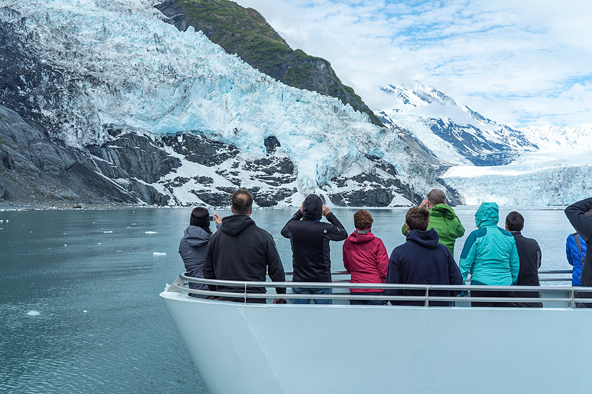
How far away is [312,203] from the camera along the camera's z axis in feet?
15.6

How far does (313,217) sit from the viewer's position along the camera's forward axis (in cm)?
476

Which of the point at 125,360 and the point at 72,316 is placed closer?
the point at 125,360

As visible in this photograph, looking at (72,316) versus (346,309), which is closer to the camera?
(346,309)

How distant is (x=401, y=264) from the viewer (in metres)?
4.41

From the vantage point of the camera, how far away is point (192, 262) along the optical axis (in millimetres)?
6068

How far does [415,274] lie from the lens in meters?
4.38

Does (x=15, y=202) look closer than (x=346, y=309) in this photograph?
No

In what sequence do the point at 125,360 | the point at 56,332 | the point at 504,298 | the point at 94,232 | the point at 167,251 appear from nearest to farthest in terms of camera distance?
1. the point at 504,298
2. the point at 125,360
3. the point at 56,332
4. the point at 167,251
5. the point at 94,232

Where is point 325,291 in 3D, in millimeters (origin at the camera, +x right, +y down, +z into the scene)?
(327, 1044, 4963)

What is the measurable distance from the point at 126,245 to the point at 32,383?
19.5 metres

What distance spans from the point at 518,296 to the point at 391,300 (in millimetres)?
1568

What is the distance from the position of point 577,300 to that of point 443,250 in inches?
55.5

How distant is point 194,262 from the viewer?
6.07m

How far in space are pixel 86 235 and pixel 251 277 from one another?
29049mm

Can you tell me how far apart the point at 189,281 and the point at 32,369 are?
14.5ft

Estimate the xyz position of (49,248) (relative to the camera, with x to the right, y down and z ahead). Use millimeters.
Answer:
(-12794, 2659, 23011)

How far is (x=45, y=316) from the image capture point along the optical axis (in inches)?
414

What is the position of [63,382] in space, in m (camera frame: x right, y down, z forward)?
(-3.58, 2.86, 6.84)

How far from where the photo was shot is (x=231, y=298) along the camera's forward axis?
4640 mm

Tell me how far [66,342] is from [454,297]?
7.61 metres

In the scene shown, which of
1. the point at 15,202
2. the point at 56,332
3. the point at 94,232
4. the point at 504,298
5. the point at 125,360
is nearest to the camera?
the point at 504,298

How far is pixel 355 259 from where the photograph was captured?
4891 mm
